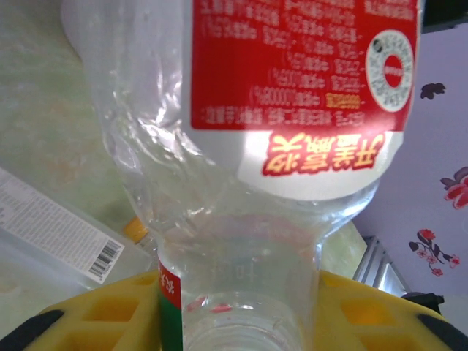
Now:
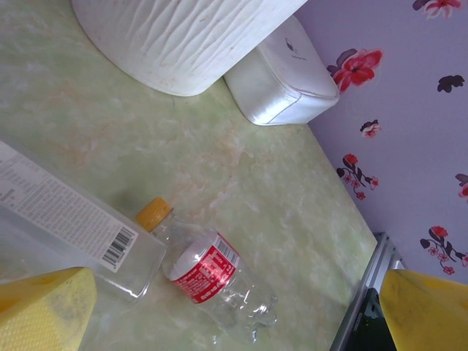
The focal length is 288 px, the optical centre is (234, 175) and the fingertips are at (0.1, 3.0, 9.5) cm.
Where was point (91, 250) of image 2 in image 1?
[78, 263]
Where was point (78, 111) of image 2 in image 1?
[67, 127]
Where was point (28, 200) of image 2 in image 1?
[17, 218]
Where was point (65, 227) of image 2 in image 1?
[53, 242]
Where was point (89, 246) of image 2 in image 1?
[76, 259]
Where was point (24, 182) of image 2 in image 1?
[13, 200]
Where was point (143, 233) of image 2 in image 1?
[129, 245]
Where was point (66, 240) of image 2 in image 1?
[53, 255]
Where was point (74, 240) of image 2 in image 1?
[61, 254]
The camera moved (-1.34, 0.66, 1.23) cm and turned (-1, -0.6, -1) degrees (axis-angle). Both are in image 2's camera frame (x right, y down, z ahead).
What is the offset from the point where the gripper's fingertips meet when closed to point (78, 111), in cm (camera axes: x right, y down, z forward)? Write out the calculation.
Same point in image 1: (67, 127)
Lens distortion: small
With the camera's turn undone = (67, 127) rotated by (1, 0.6, 1) degrees = (71, 119)
Shift in y = 119 - 111 = 8 px, too small to triangulate
Depth: about 28.9 cm
Right of the camera: about -15.8 cm
Down from the camera: about -6.5 cm
From the fingertips = (right, down, depth) - fingertips = (-15.8, -6.5, 28.9) - (0.1, 3.0, 9.5) = (-15.9, -9.5, 19.4) cm
Between the fingers? no
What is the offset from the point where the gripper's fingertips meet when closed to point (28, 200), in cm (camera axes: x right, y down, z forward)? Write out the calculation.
Same point in image 1: (17, 218)
Lens distortion: small
With the camera's turn undone = (17, 218) rotated by (1, 0.6, 1) degrees = (22, 209)
Shift in y = 209 - 200 = 9 px, too small to triangulate
Depth: about 17.5 cm
Right of the camera = (x - centre x) * depth / focal length = (28 - 234) * 17.5 / 288 = -12.5 cm
Down from the camera = (y - centre y) * depth / focal length = (200 - 175) * 17.5 / 288 = 1.5 cm
From the fingertips = (right, down, depth) - fingertips = (-12.5, 1.5, 17.5) - (0.1, 3.0, 9.5) = (-12.6, -1.5, 8.0) cm
Between the fingers? no
